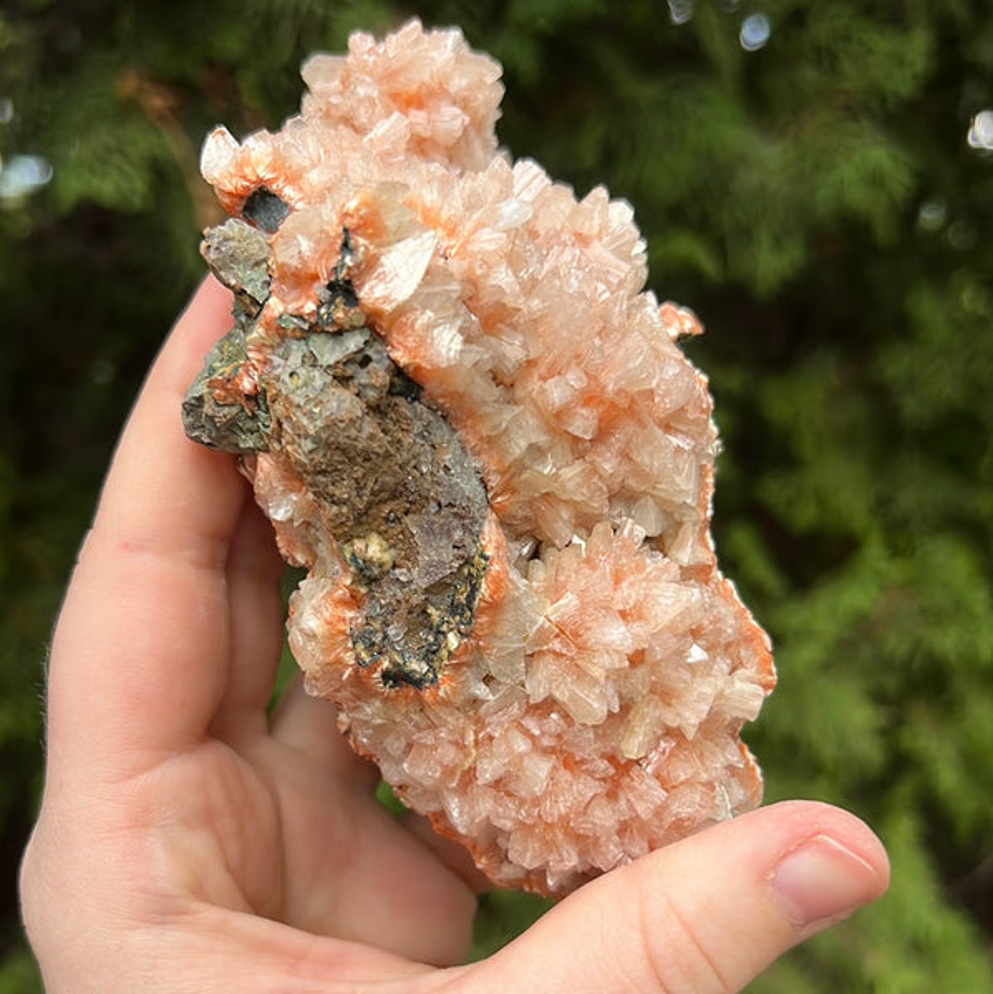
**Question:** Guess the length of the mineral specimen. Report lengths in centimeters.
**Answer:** ~11.2 cm

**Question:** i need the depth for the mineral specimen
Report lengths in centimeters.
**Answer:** ~20.6 cm

